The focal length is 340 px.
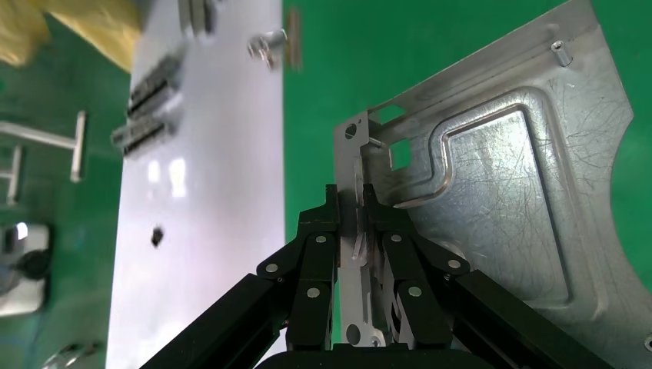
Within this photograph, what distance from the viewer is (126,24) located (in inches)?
25.76

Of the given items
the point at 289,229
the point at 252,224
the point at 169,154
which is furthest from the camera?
the point at 169,154

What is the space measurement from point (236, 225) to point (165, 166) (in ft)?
0.680

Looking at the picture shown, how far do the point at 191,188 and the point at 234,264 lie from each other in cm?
15.5

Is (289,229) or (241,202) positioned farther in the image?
(241,202)

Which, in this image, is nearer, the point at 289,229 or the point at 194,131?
the point at 289,229

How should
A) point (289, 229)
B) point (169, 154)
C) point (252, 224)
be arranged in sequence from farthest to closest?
point (169, 154) → point (252, 224) → point (289, 229)

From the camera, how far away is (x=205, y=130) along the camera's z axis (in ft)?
1.772

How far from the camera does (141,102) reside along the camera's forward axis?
617mm

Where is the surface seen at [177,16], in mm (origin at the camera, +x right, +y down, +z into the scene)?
(-286, -330, 635)

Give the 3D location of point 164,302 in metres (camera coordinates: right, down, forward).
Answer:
(-0.274, 0.192, 0.560)

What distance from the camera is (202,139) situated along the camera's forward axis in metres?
0.540

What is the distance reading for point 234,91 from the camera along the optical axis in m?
0.525

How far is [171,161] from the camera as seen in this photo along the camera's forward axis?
22.71 inches

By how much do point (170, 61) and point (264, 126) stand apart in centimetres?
26.1

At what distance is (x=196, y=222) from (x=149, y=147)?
19.9 centimetres

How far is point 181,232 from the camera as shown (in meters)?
0.547

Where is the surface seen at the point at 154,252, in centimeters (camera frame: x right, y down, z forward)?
(-30.4, 11.3, 58.8)

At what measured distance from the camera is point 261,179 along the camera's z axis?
467 mm

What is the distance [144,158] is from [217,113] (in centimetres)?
20.0

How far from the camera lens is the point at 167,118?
594mm

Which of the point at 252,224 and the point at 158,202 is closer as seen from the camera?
the point at 252,224

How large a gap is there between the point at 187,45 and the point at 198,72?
0.074 meters
